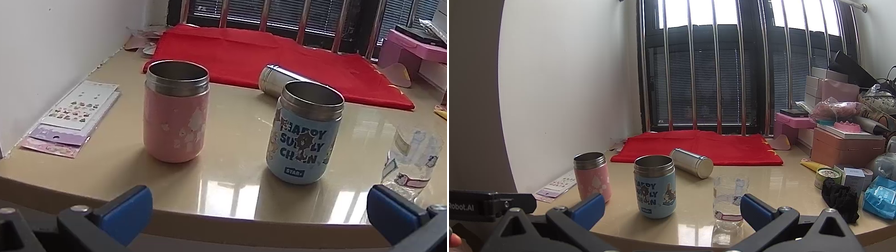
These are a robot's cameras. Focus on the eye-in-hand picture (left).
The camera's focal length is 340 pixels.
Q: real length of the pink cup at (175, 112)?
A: 5 inches
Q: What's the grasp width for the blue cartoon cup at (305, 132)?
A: 3 inches
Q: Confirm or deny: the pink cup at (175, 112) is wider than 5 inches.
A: no
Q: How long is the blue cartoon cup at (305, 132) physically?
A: 5 inches
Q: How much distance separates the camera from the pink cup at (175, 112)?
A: 15 inches
